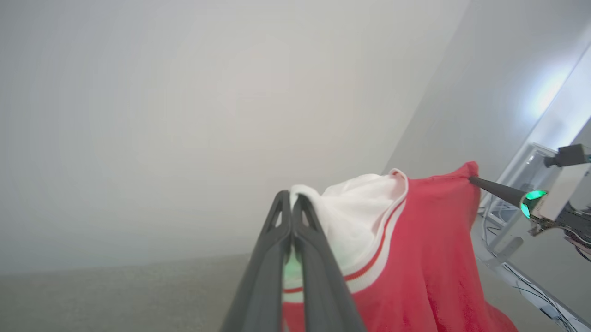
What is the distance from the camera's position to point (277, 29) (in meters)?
0.347

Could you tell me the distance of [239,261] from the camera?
0.350 metres

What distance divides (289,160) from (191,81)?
0.232m

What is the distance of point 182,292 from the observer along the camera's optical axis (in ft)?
0.914

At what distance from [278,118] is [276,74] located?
0.077 m

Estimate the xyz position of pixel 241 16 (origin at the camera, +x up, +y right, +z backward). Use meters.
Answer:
(0.201, -0.073, -0.320)

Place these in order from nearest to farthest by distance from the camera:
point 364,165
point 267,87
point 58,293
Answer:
point 58,293 < point 267,87 < point 364,165

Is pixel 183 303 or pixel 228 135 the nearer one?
pixel 183 303

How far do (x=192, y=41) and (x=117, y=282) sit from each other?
1.056ft

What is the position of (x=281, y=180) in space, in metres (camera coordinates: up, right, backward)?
(-0.046, -0.025, -0.491)

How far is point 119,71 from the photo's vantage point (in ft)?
0.971

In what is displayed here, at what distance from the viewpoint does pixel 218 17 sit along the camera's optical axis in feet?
1.015

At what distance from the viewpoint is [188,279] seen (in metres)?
0.298

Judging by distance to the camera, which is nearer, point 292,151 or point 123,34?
point 123,34

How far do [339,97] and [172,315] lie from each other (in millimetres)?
422

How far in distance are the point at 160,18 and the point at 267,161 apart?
27.8cm

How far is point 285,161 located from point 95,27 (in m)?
0.345

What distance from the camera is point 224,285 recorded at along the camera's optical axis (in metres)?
0.304

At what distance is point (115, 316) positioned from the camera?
233mm

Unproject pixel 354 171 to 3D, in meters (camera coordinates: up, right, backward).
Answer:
(-0.032, 0.152, -0.562)

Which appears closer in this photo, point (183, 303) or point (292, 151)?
point (183, 303)

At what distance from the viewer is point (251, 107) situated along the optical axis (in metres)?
0.392

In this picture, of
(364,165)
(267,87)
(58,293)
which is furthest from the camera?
(364,165)
